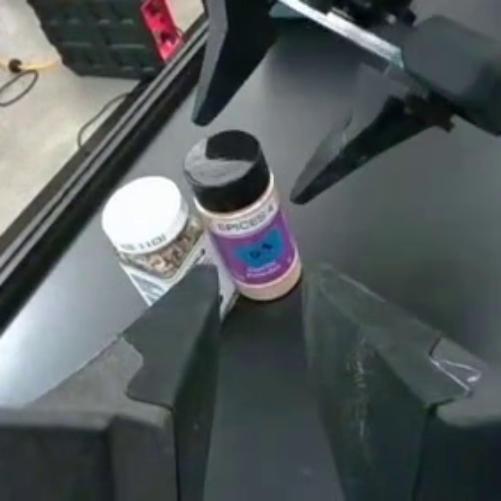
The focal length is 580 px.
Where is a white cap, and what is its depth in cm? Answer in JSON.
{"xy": [146, 208], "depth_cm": 30.4}
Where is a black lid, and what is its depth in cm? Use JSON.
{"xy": [226, 164], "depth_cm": 30.3}
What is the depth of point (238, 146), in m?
0.310
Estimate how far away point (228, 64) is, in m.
0.324
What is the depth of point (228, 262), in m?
0.343
